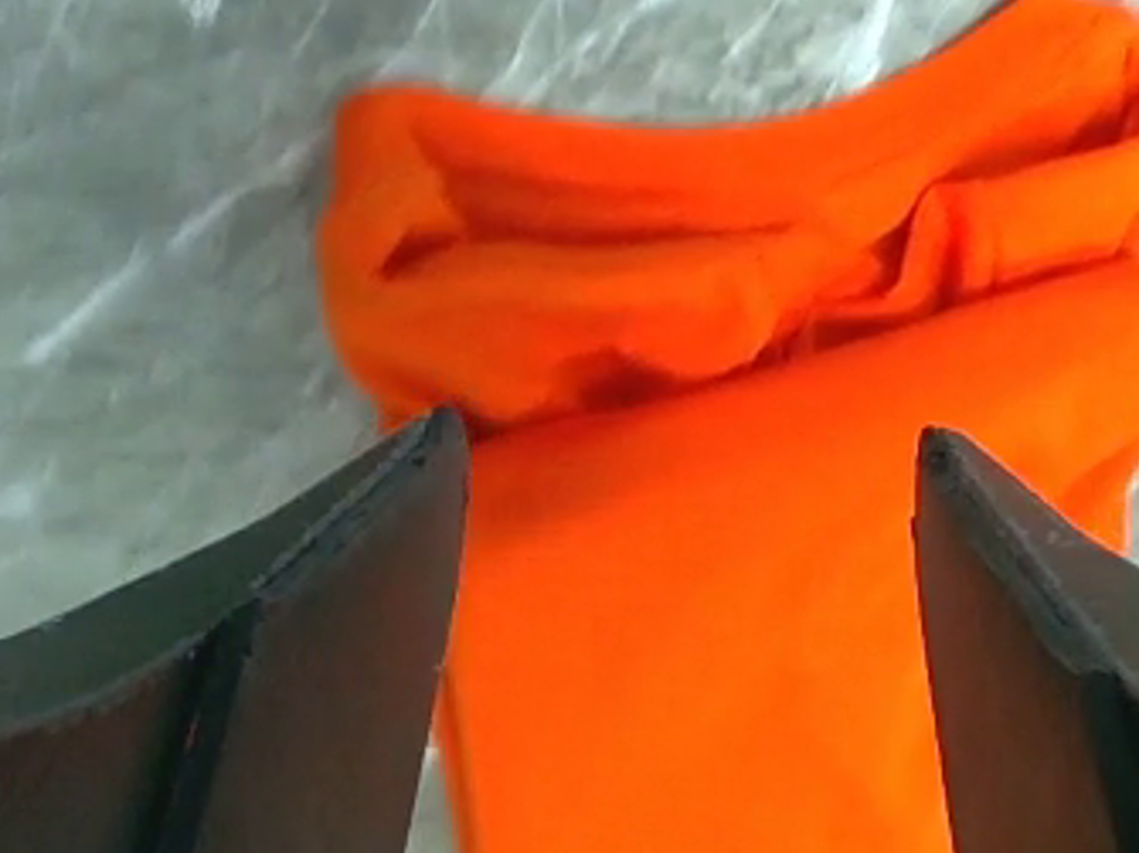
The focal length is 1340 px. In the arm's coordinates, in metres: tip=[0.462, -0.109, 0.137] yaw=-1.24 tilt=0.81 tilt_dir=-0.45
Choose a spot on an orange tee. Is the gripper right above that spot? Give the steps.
Orange tee: at (695, 334)
Spot straight below the gripper: (366, 241)
Offset right in the picture ≈ 0.065 m
Offset up in the picture ≈ -0.031 m
Picture right, in the arm's axes = (cos(yaw), sin(yaw)) = (cos(-1.24), sin(-1.24)) = (0.325, -0.946)
Picture up, in the arm's axes = (-sin(yaw), cos(yaw)) = (0.946, 0.325)
Move = offset right × picture right + offset up × picture up = 0.065 × (0.325, -0.946) + (-0.031) × (0.946, 0.325) = (-0.008, -0.072) m
Goal = tip + move = (0.462, -0.109) + (-0.008, -0.072) = (0.454, -0.181) m
Length of the move = √((-0.008)² + (-0.072)²) = 0.072 m
Lined up (within 0.02 m)? 0.072 ≥ 0.02, so no
